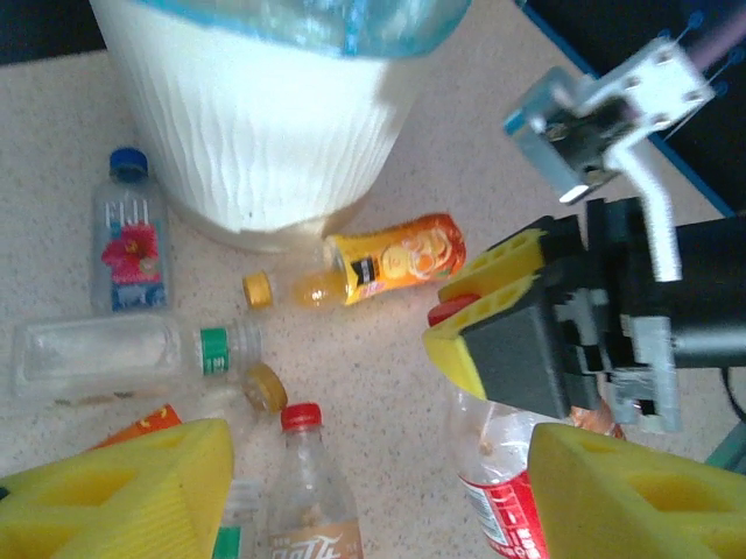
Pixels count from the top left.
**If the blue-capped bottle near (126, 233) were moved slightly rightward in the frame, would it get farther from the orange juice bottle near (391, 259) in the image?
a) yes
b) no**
b

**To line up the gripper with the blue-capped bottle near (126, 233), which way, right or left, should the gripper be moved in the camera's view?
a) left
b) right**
a

